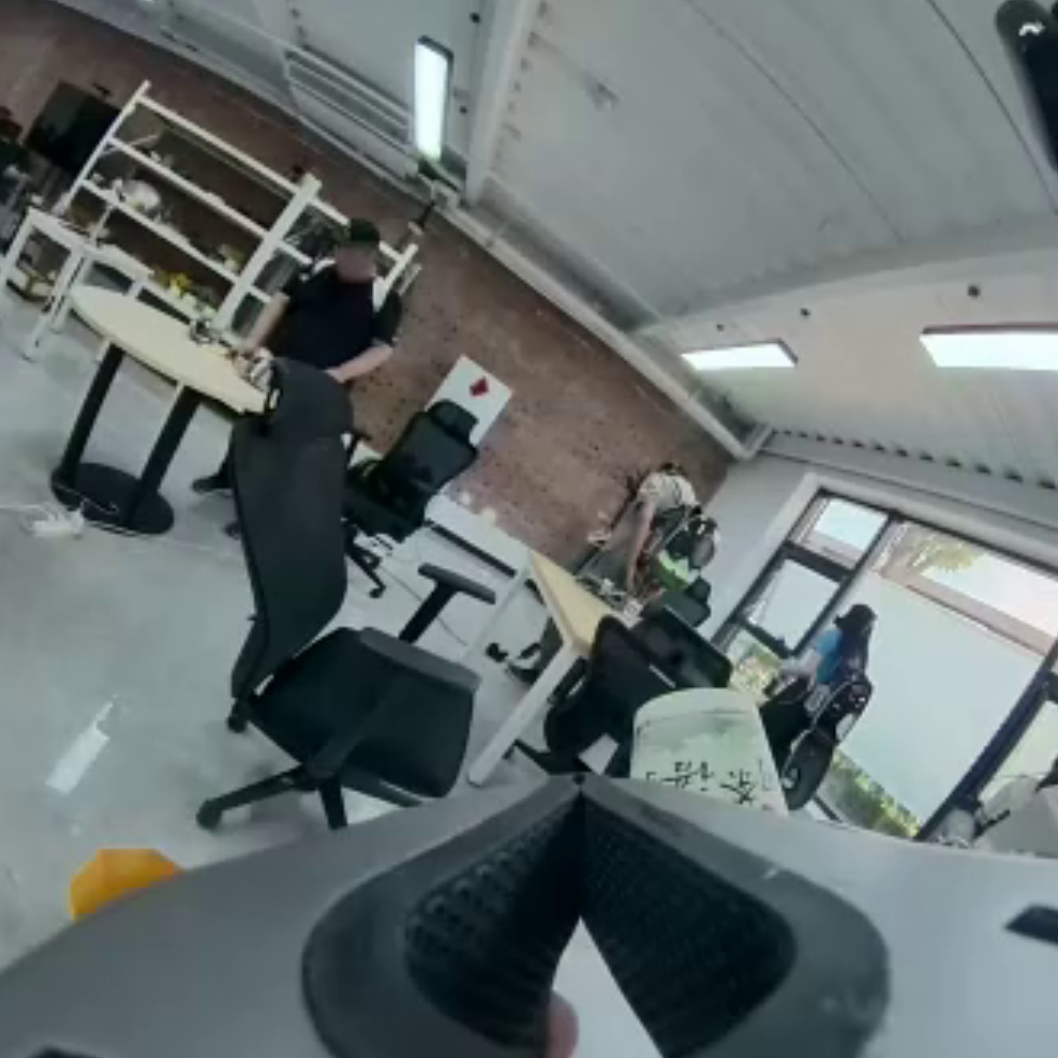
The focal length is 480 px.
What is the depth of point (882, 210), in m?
1.689
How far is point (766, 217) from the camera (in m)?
2.250
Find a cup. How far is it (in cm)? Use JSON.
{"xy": [702, 747], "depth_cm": 16.7}
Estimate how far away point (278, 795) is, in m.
1.165
